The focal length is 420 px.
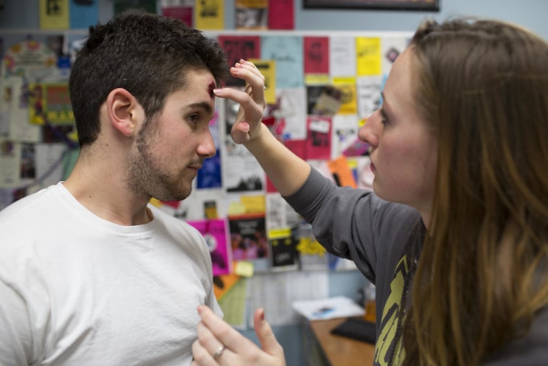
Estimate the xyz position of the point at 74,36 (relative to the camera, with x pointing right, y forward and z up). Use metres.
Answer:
(-0.95, 2.00, 0.70)

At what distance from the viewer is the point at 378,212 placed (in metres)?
1.12

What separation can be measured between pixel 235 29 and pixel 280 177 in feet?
3.80

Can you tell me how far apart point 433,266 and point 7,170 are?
2.04 meters

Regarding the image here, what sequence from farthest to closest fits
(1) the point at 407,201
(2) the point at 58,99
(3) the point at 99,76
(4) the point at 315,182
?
(2) the point at 58,99 > (4) the point at 315,182 > (3) the point at 99,76 > (1) the point at 407,201

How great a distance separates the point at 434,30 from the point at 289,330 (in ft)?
6.02

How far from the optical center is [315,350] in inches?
84.6

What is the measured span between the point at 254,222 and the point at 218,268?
0.30m

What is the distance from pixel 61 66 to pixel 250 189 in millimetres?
1090

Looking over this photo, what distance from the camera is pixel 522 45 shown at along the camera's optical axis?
2.27ft

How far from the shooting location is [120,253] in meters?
0.97

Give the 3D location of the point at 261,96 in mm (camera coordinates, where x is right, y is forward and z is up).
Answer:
(-33, 1095, 227)

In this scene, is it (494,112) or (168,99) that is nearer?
(494,112)

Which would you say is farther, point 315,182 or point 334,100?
point 334,100

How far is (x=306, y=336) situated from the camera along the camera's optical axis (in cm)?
221

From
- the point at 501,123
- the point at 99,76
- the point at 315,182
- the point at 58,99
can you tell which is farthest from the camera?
the point at 58,99

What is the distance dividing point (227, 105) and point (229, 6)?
48 cm

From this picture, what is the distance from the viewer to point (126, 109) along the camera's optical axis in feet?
3.28

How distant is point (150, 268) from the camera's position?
39.6 inches

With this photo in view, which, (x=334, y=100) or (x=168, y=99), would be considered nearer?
(x=168, y=99)

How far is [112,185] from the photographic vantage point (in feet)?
3.33

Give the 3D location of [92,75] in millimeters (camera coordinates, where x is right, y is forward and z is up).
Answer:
(-442, 1017, 262)

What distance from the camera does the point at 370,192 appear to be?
4.00ft
